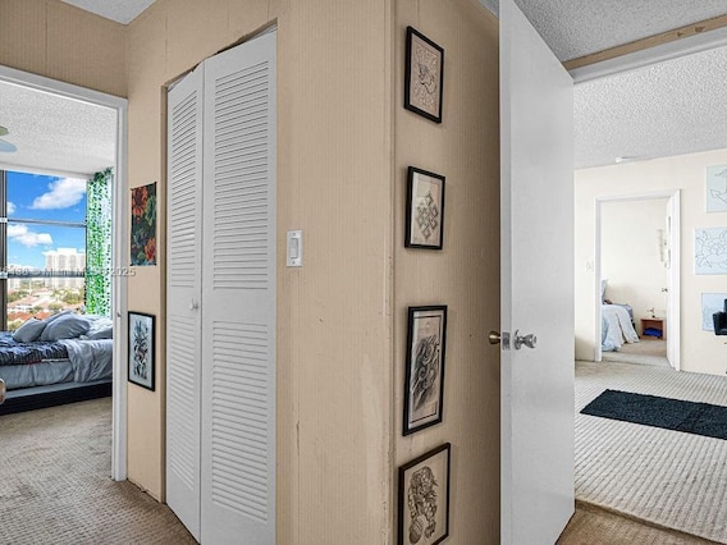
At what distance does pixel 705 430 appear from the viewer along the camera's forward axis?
332 cm

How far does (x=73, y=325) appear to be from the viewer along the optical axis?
15.7ft

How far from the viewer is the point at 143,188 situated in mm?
2558

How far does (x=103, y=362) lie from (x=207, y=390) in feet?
10.2

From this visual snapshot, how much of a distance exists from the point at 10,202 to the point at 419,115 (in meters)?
6.77

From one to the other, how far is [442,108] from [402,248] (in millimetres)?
530

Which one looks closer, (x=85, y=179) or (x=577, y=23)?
(x=577, y=23)

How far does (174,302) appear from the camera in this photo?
2306 mm

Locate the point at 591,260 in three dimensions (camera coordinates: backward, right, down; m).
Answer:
(-5.88, 2.81, -0.15)

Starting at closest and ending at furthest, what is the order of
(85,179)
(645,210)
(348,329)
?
(348,329)
(85,179)
(645,210)

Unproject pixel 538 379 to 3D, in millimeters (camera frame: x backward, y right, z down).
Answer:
(-1764, 641, 392)

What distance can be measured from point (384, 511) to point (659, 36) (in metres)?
2.17

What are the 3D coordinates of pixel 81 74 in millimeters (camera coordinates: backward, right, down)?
(-2540, -1447, -1016)

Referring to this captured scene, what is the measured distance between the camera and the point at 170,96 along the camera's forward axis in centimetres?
238

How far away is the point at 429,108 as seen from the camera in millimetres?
1533

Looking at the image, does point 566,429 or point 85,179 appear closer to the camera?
point 566,429

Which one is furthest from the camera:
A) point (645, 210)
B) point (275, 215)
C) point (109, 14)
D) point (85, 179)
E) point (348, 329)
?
point (645, 210)

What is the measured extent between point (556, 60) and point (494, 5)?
1.10 feet

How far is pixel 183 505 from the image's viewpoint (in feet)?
7.19

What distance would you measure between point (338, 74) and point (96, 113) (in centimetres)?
372

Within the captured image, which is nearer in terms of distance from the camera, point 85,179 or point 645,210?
point 85,179

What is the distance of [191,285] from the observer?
2158 millimetres

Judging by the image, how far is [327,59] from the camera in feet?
5.03
